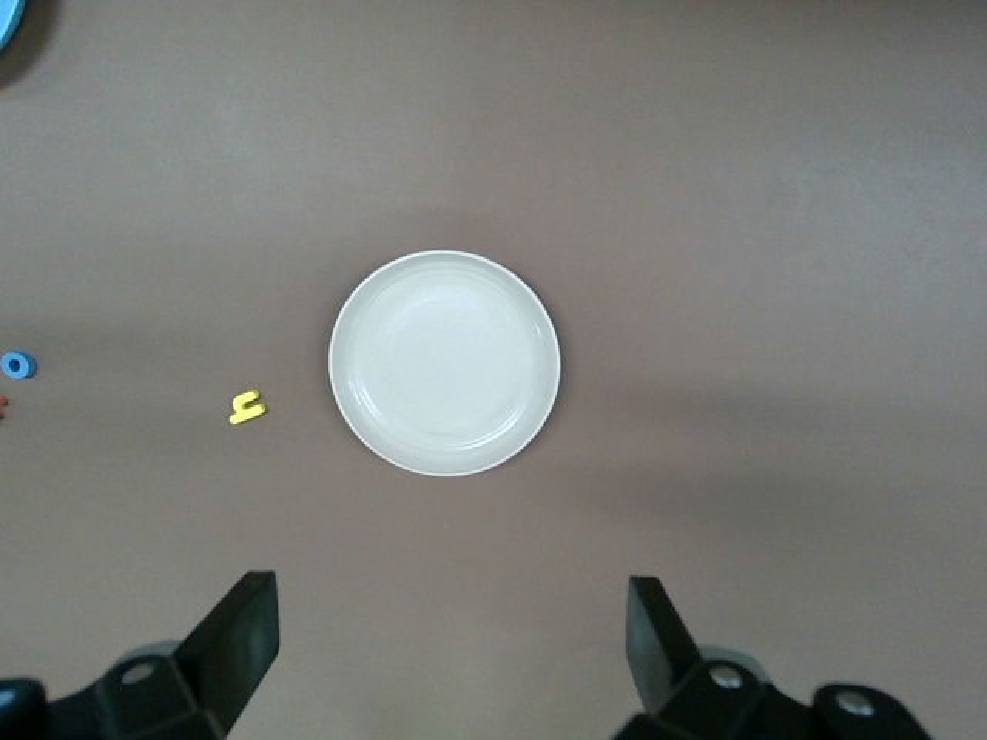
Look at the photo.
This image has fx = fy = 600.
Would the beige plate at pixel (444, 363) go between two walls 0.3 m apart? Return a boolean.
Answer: True
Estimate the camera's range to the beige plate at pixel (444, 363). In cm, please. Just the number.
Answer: 53.2
